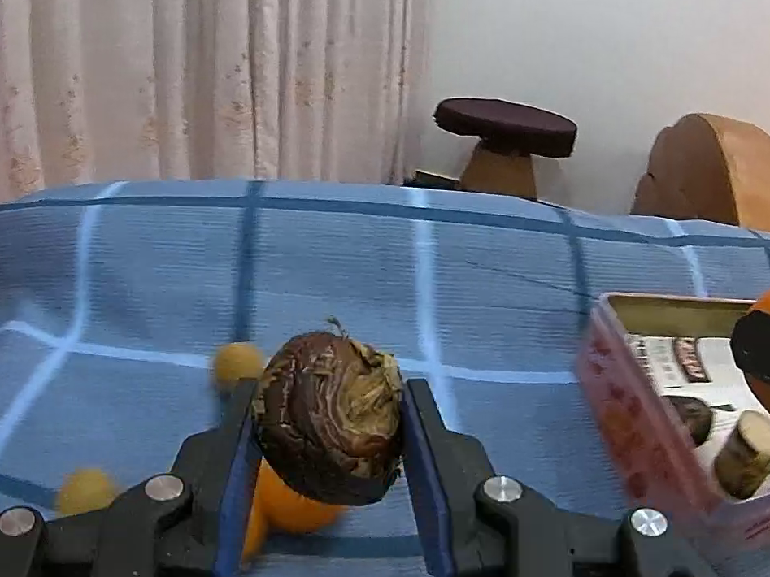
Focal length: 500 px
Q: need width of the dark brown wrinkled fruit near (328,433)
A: Around 1.2 inches
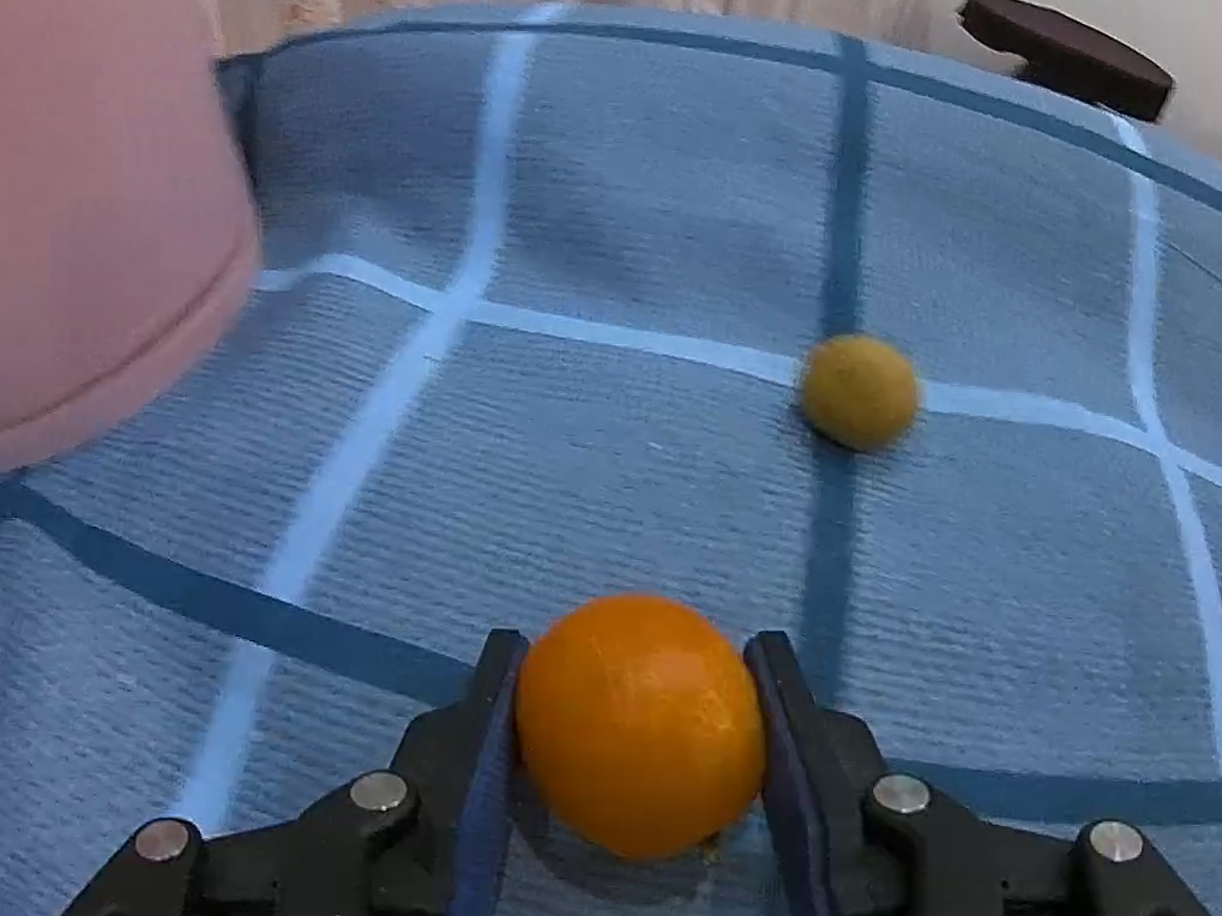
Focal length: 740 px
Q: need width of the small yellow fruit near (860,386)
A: Around 1.1 inches
